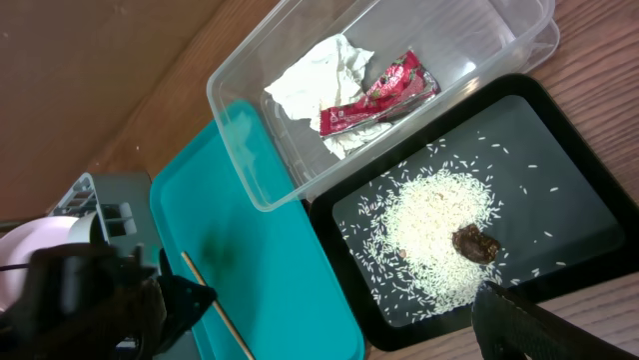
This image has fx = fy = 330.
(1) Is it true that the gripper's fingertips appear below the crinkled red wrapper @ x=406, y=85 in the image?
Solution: yes
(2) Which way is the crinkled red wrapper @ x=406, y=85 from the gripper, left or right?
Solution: right
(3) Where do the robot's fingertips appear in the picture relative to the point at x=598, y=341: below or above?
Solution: above
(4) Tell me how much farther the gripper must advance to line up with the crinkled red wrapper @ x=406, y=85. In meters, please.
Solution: 0.290
